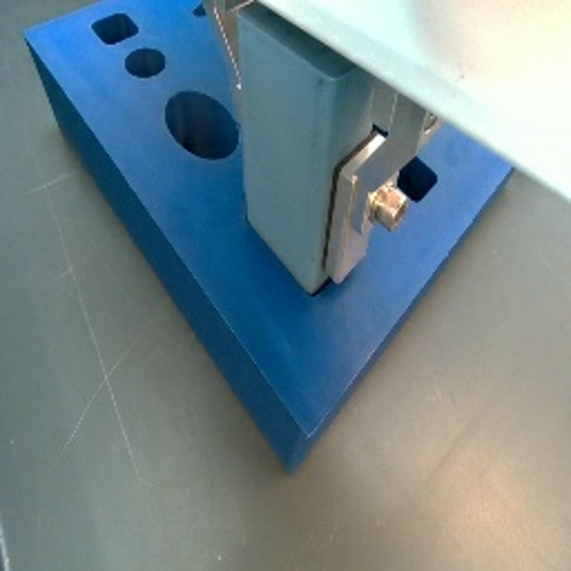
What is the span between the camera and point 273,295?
13.9cm

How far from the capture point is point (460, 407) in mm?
179

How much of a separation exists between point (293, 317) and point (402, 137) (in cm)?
6.4

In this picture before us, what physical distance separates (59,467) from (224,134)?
0.478ft

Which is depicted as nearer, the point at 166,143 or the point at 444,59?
the point at 444,59

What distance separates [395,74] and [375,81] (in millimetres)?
35

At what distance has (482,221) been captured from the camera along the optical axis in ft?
0.785

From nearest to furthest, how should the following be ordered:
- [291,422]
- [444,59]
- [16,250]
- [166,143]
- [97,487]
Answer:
[444,59]
[291,422]
[97,487]
[166,143]
[16,250]

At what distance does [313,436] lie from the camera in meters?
0.121

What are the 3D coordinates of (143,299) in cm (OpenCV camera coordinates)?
(-7.2, 0.5, 18.7)

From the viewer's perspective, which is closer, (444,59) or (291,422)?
(444,59)

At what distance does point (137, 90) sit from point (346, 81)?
5.31 inches

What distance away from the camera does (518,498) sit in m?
0.163

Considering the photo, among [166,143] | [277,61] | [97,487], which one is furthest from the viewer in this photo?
[166,143]

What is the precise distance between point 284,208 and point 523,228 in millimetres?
202

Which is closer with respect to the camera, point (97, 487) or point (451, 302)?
point (97, 487)

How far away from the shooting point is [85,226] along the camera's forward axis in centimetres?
20.4

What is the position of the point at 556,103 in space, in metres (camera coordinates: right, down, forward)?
(0.046, -0.023, 0.057)

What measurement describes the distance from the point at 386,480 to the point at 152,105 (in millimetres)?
180

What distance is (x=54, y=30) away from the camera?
0.647 feet

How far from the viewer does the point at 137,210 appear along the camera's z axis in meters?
0.165

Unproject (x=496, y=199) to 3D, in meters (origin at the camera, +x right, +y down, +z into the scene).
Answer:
(0.157, -0.048, 0.251)

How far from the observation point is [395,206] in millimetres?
107
